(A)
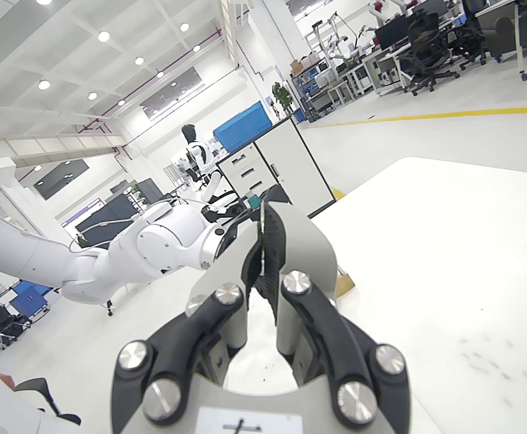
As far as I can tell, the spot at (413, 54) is 3.90 meters from the camera.
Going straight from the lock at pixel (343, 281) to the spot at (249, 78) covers 6.84 meters.
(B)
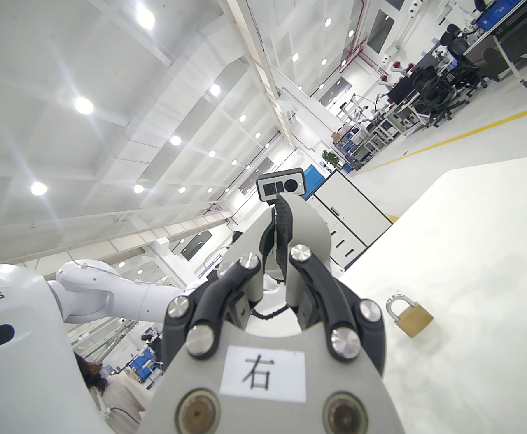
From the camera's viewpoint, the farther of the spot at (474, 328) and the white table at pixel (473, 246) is the white table at pixel (473, 246).
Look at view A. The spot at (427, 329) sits 0.31 meters from the camera.
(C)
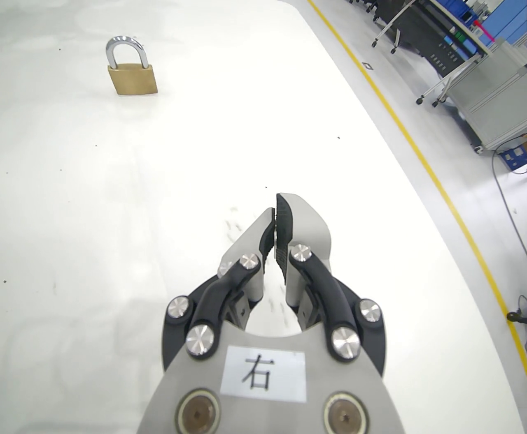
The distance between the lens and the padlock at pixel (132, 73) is 0.20 meters.
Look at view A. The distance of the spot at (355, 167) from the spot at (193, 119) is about 4.60 meters.
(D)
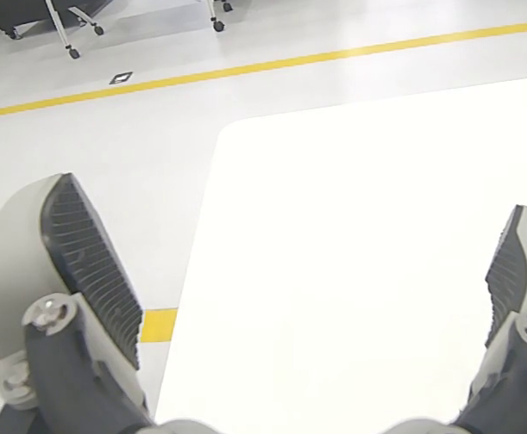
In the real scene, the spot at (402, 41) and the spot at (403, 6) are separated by 0.46 meters, point to point.
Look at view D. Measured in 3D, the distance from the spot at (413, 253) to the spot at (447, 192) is 0.07 meters.
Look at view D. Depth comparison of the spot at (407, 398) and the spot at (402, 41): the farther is the spot at (402, 41).
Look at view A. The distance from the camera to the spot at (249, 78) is 6.34 meters.
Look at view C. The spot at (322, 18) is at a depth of 2.36 meters.
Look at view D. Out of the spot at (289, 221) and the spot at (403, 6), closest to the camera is the spot at (289, 221).
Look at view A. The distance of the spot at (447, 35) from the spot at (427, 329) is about 5.23 meters.
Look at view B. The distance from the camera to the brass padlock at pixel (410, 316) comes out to 0.27 meters.
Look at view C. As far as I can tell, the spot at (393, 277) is 0.22 meters from the camera.
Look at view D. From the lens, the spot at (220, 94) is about 2.08 meters away.
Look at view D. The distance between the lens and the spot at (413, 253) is 0.33 meters.
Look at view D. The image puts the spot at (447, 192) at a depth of 0.36 meters.
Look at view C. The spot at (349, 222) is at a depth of 0.24 meters.
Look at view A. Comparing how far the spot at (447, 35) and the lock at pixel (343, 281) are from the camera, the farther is the spot at (447, 35).
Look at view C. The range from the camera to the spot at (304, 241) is 0.09 meters.
